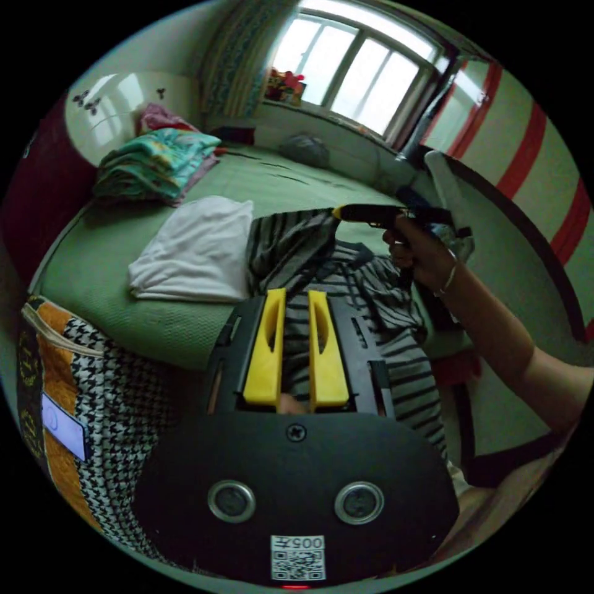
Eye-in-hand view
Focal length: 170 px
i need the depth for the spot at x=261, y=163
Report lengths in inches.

41.0in

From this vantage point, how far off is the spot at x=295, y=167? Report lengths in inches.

46.4in

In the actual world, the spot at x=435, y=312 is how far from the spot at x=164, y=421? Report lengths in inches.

45.3in

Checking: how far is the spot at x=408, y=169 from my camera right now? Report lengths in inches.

61.2in

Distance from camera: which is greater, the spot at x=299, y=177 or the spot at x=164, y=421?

The spot at x=299, y=177

